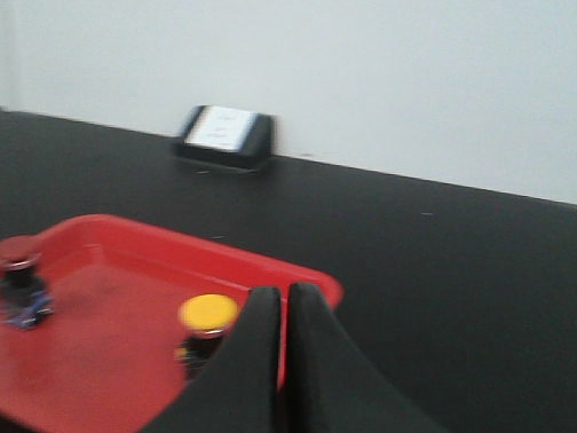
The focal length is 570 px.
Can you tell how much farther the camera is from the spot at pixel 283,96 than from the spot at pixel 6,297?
about 16.5 in
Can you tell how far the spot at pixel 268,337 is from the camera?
about 3.7 in
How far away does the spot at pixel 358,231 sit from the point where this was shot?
about 28.0 in
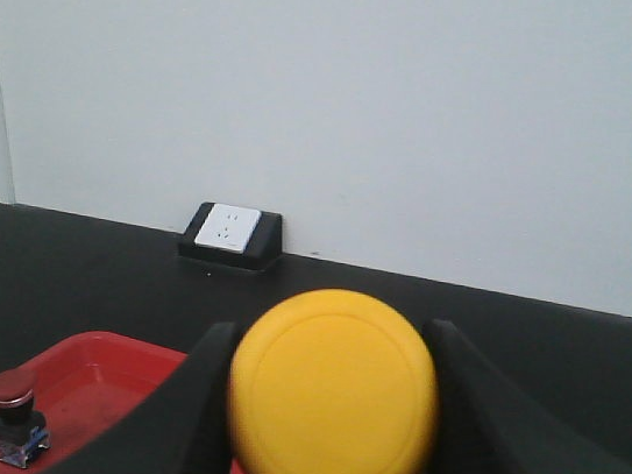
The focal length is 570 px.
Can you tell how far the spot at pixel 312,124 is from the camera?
about 35.0 in
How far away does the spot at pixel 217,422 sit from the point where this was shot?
about 3.7 in
